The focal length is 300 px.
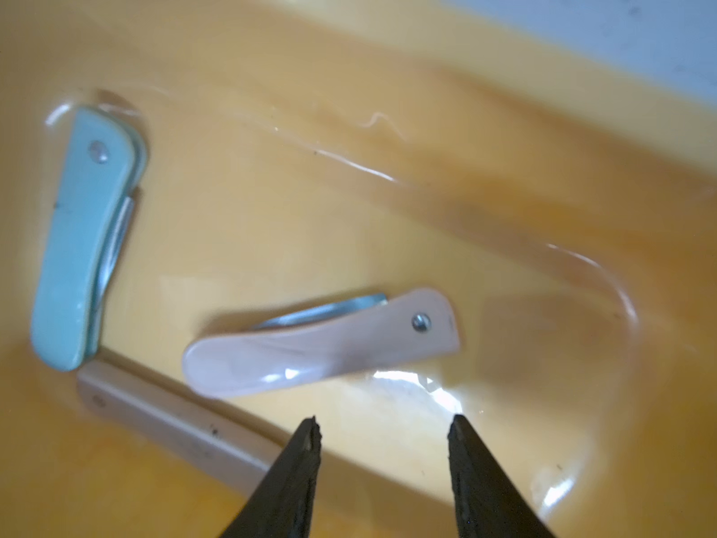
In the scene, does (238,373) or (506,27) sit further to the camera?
(238,373)

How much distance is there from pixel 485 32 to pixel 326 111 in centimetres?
5.1

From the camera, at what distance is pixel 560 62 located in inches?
3.15

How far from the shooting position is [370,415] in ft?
0.382

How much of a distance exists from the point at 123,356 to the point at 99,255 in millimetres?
44

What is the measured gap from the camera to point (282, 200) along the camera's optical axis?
10.4 cm

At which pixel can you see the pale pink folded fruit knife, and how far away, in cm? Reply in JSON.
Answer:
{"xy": [321, 345], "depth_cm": 11.1}

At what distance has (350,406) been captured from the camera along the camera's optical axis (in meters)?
0.117

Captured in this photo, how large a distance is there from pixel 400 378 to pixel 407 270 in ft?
0.126

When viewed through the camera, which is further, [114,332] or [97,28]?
[114,332]

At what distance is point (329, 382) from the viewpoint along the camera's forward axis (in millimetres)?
116

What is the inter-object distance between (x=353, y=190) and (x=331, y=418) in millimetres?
82

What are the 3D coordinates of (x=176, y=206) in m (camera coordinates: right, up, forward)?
(-0.064, 0.021, 0.112)

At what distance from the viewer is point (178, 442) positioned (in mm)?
129

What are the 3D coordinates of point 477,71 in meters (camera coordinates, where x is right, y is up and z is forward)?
(0.035, 0.054, 0.085)

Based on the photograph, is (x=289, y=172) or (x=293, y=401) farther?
(x=293, y=401)

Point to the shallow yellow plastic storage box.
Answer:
(559, 210)

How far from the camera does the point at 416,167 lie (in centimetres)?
9.4

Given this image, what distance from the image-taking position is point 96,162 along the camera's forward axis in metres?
0.104
